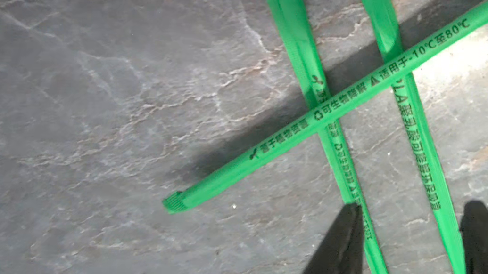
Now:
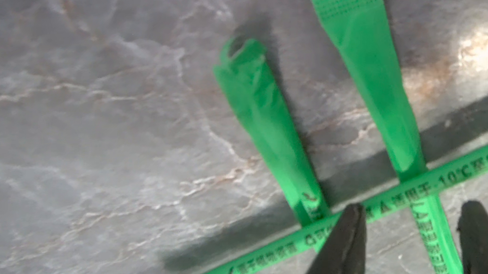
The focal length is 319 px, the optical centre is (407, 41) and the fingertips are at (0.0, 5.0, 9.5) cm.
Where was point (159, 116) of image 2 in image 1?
[210, 9]
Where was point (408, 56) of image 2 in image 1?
out of view
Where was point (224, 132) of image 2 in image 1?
[256, 24]
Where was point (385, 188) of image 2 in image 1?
[374, 71]
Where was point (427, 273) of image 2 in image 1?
[412, 173]
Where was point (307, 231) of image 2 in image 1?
[315, 109]
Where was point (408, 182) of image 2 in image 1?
[391, 60]
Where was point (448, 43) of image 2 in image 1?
out of view
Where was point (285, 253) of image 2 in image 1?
[298, 128]
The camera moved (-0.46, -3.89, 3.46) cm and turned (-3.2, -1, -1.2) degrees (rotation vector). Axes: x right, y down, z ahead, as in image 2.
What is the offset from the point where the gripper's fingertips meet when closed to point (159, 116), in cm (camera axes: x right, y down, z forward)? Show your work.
Same point in image 1: (210, 9)
Lens distortion: small
Corrected for the turn = (210, 9) rotated by (3.2, 1, 1.2) degrees = (217, -13)
Shift in y = -13 − 116 = -129 px
Pixels from centre = -13 − 41 = -54 px
Depth = (focal length × move down − pixels from centre × move ahead) ÷ shift = (319 × (-3.89) − (-54) × 3.46) ÷ (-129) = (-1240.91 − (-186.84)) ÷ (-129) = -1054.07 ÷ (-129) = 8.2 cm
Right of the camera = (x − centre x) × depth ÷ focal length = (159 − 407) × 8.2 ÷ 319 = -6.4 cm
Down from the camera = (y − centre y) × depth ÷ focal length = (116 − 41) × 8.2 ÷ 319 = 1.9 cm
Offset = (right, down, depth) − fingertips = (-6.4, 1.9, 8.2) − (0.0, 5.0, 9.5) = (-6.4, -3.1, -1.3) cm
Would closing now pinch that exact spot? no
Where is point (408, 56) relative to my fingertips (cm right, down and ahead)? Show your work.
Same point in image 1: out of view, so can't triangulate
Depth by eye ≈ 8.2 cm
Right of the camera = (x − centre x) × depth ÷ focal length = (408 − 407) × 8.2 ÷ 319 = 0.0 cm
Down from the camera = (y − centre y) × depth ÷ focal length = (56 − 41) × 8.2 ÷ 319 = 0.4 cm
Offset = (right, down, depth) − fingertips = (0.0, 0.4, 8.2) − (0.0, 5.0, 9.5) = (0.0, -4.6, -1.3) cm
Would closing now pinch that exact spot? no
